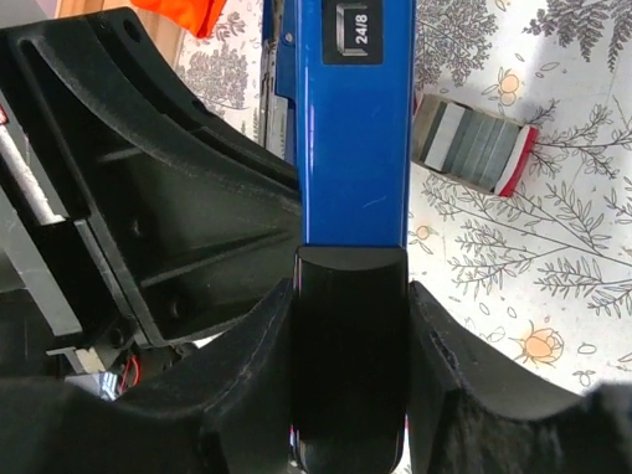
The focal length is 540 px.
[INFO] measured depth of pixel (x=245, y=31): 450 mm
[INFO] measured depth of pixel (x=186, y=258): 168 mm
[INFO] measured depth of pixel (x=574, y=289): 242 mm
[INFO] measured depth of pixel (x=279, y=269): 172 mm
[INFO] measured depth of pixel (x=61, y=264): 157 mm
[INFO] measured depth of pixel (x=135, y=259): 161 mm
